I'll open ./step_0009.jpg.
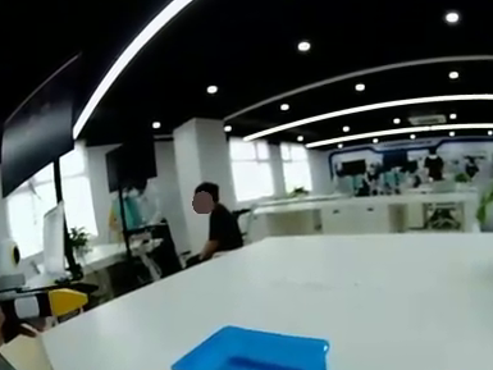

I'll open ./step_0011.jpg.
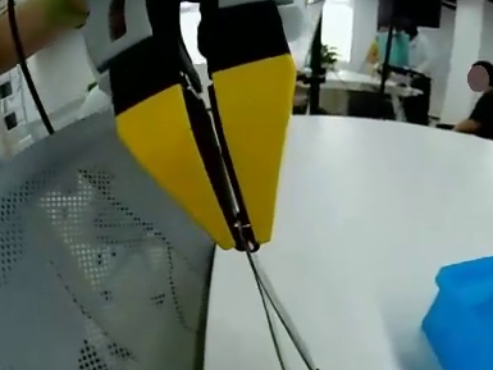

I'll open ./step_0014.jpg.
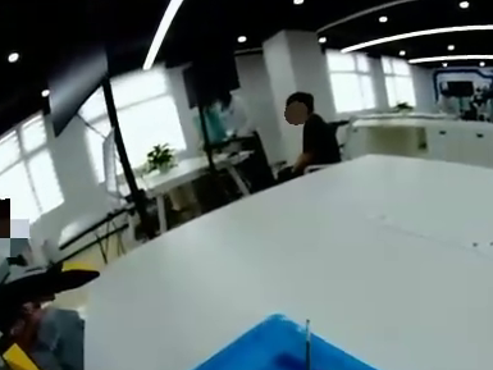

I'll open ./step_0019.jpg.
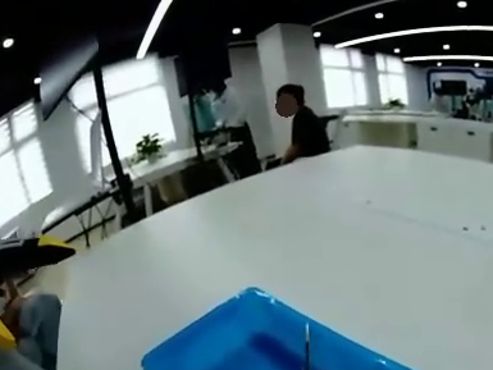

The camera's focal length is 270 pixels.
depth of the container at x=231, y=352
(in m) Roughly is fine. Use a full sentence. Seen from the camera, the container at x=231, y=352 lies at a depth of 0.2 m.
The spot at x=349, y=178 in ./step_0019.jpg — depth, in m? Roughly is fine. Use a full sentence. The spot at x=349, y=178 in ./step_0019.jpg appears at a camera distance of 0.7 m.
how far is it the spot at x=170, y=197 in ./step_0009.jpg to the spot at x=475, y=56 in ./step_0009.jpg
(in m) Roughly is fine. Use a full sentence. The vector from the spot at x=170, y=197 in ./step_0009.jpg to the spot at x=475, y=56 in ./step_0009.jpg has a length of 5.4 m.
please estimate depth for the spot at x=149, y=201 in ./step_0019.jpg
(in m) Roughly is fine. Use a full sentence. The depth of the spot at x=149, y=201 in ./step_0019.jpg is 2.1 m.
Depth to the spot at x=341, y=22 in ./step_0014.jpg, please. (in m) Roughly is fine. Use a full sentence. Along the camera's viewing axis, the spot at x=341, y=22 in ./step_0014.jpg is 3.8 m out.
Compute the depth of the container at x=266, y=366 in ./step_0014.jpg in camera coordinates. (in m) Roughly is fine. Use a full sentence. From the lens, the container at x=266, y=366 in ./step_0014.jpg is about 0.2 m away.
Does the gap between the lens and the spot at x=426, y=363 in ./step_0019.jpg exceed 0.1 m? yes
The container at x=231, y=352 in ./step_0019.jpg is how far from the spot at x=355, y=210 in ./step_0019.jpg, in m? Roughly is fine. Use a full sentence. The spot at x=355, y=210 in ./step_0019.jpg and the container at x=231, y=352 in ./step_0019.jpg are 0.4 m apart.
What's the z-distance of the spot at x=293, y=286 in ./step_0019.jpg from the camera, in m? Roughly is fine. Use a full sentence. The estimated depth of the spot at x=293, y=286 in ./step_0019.jpg from the camera is 0.3 m.
